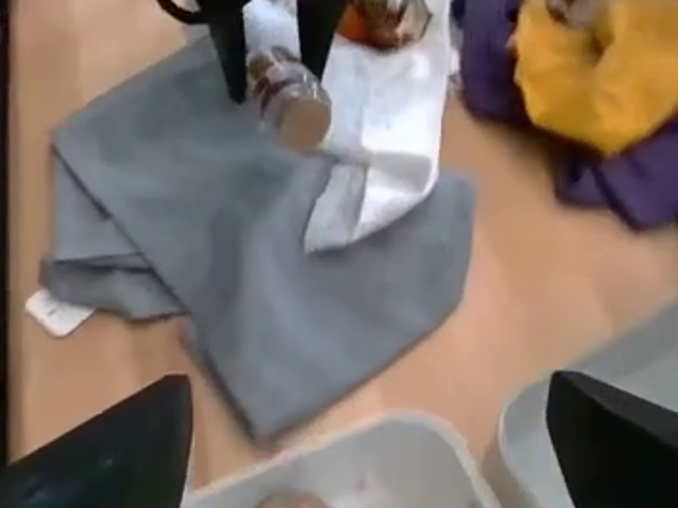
the jar at pixel x=287, y=99 side relative to gripper (left/right)	Left.
Wrist camera up/down from the gripper axis toward the jar at pixel x=287, y=99	Up.
the jar at pixel x=287, y=99 camera depth	12.8 inches.
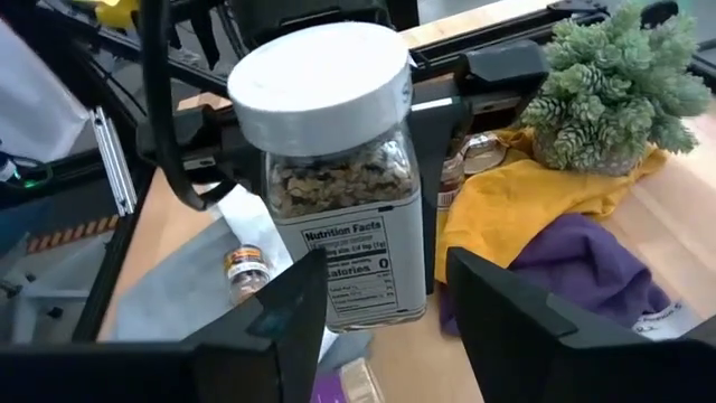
the mustard cloth at pixel x=526, y=202 side relative to gripper (left/right)	Right.
Wrist camera up/down from the gripper axis toward the purple cloth at pixel x=571, y=269	Down.
the purple cloth at pixel x=571, y=269 camera depth	10.7 inches.
